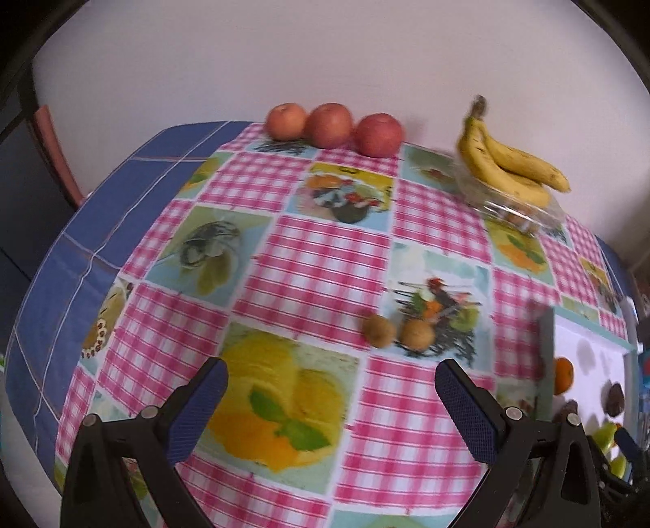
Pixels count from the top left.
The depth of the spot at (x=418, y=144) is 0.384 m.
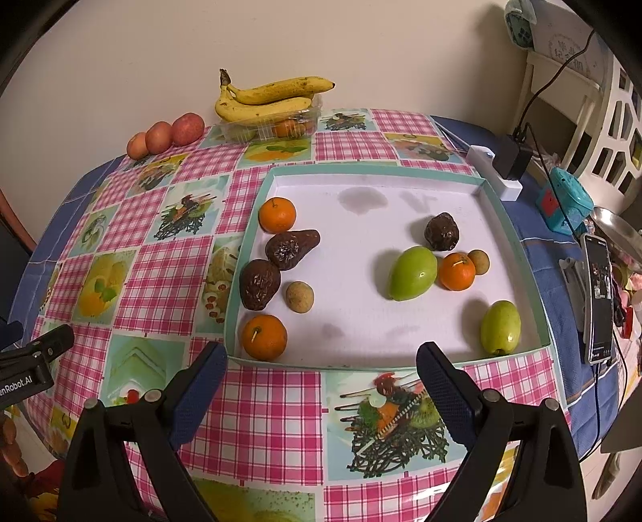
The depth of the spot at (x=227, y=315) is 0.185 m.
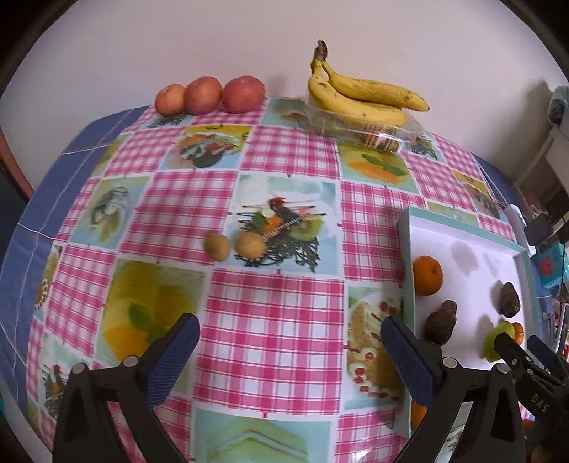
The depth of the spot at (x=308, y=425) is 0.138 m.
